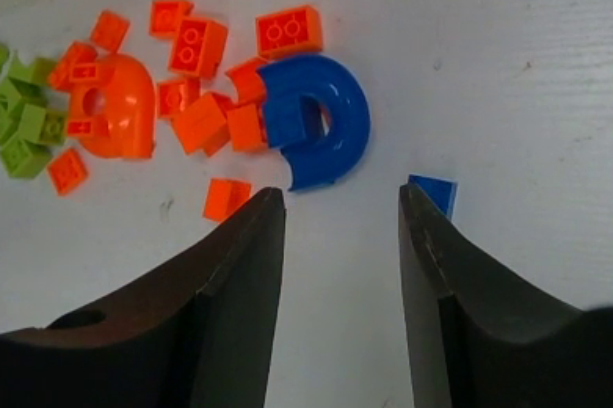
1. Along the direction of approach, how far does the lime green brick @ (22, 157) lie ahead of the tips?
Roughly 0.086 meters ahead of the tips.
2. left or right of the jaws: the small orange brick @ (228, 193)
Left for the small orange brick @ (228, 193).
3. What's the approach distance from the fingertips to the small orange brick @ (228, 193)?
Approx. 0.049 meters.
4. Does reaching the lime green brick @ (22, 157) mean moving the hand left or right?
Easy: left.
